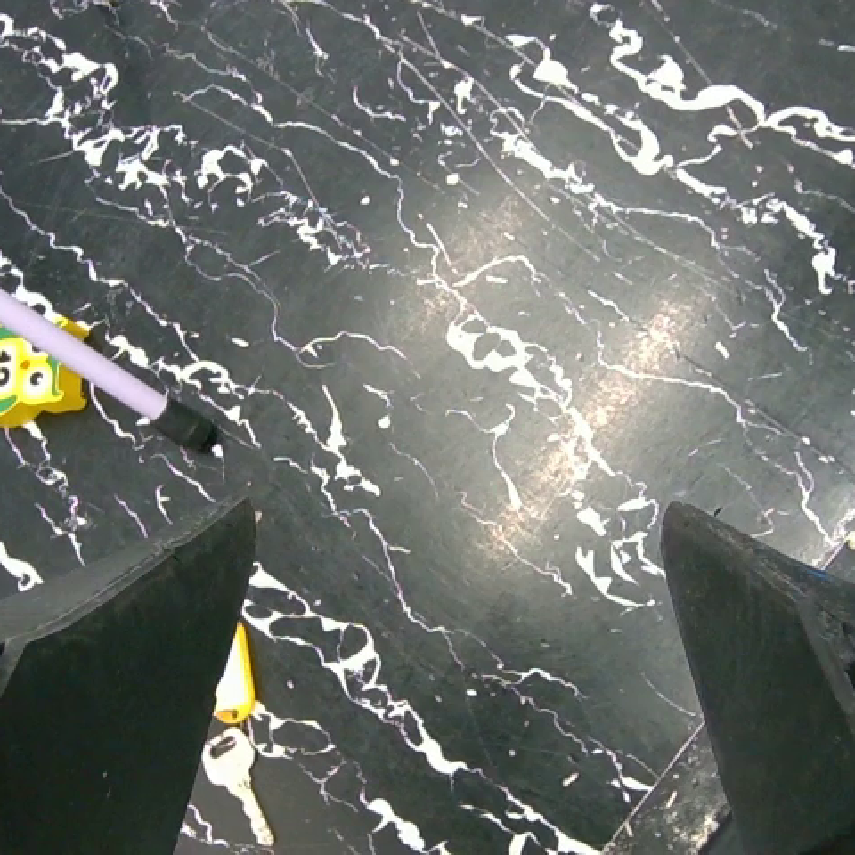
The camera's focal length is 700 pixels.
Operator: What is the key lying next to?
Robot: The key is next to a yellow-edged tag that is partly hidden by the left gripper finger.
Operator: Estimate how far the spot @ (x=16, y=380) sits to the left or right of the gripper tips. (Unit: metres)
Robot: 0.242m to the left
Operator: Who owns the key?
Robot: Can't tell from the photo.
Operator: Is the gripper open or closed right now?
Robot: The gripper is open, with a wide gap between its two fingers.
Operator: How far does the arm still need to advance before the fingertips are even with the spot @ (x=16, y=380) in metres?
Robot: 0.180m
